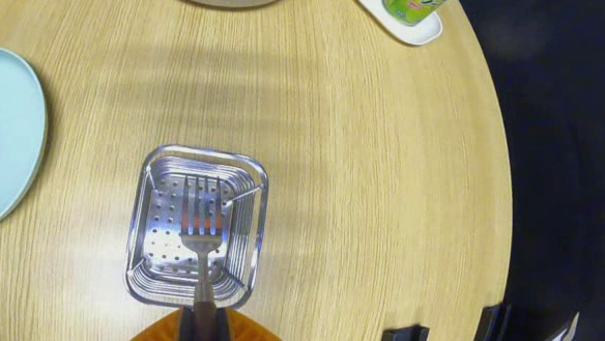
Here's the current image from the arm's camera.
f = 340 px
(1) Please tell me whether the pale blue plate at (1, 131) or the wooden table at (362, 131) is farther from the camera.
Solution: Farther: the wooden table
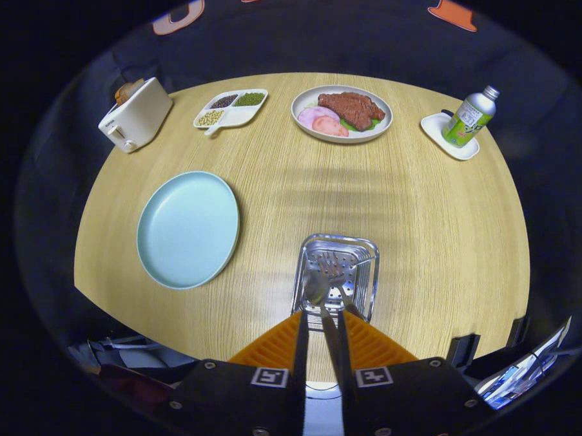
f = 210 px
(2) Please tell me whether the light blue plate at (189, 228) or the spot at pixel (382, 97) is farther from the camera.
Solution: Farther: the spot at pixel (382, 97)
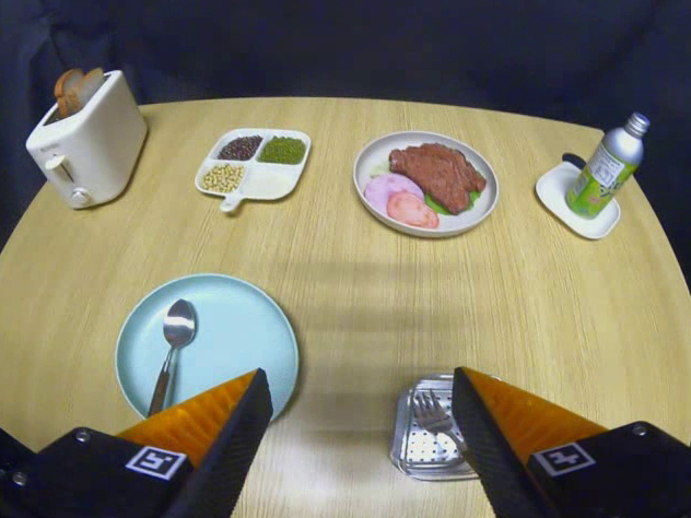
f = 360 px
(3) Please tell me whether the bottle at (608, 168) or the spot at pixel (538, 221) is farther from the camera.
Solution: Farther: the spot at pixel (538, 221)
